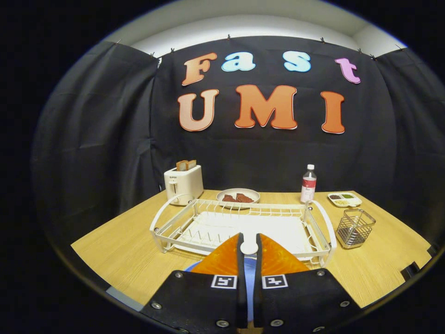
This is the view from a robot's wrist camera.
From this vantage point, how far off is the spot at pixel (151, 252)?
12.3 inches
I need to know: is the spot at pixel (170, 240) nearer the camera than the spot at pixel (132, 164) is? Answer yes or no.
yes
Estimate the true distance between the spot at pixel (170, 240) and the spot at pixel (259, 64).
42.5 inches
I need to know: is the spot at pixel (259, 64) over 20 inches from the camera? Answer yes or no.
yes
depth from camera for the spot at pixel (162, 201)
26.3 inches
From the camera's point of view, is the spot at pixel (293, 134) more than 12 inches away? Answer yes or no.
yes
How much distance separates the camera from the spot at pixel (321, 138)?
27.7 inches
